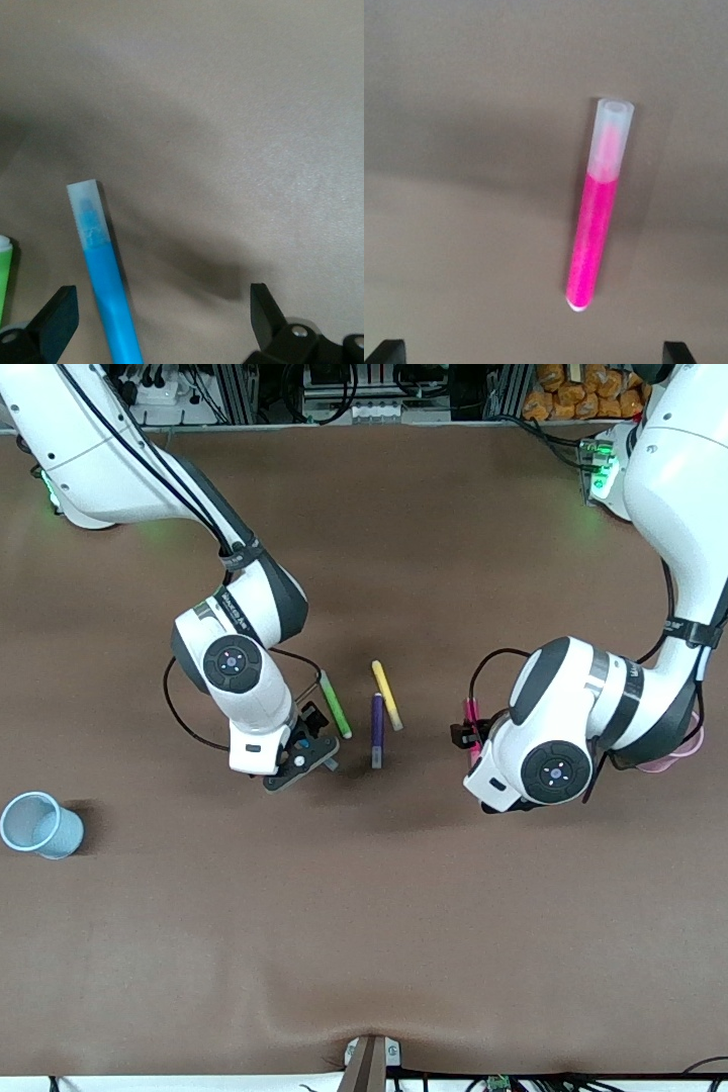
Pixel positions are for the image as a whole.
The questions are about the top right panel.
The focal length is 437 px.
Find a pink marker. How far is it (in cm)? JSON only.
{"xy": [596, 227], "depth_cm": 22.3}
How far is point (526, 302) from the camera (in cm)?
27.9
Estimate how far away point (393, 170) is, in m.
0.222
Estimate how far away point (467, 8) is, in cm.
16.9
